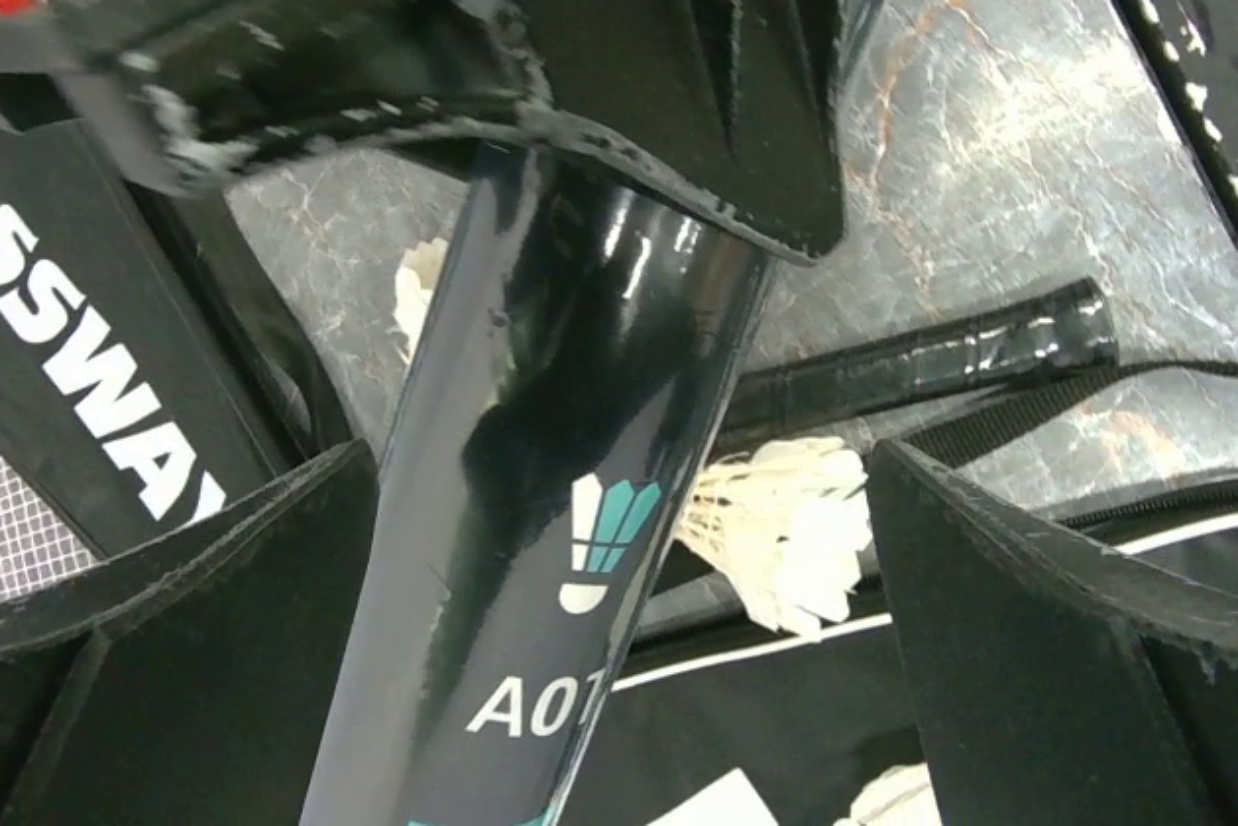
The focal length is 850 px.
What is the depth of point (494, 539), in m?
0.148
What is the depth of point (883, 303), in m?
0.309
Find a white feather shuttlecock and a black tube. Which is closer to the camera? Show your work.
White feather shuttlecock: pixel (773, 522), depth ≈ 28.0 cm
Black tube: pixel (598, 295), depth ≈ 13.8 cm
Compare the depths: 13.8 < 28.0
Closer to the camera: black tube
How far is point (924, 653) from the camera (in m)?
0.119
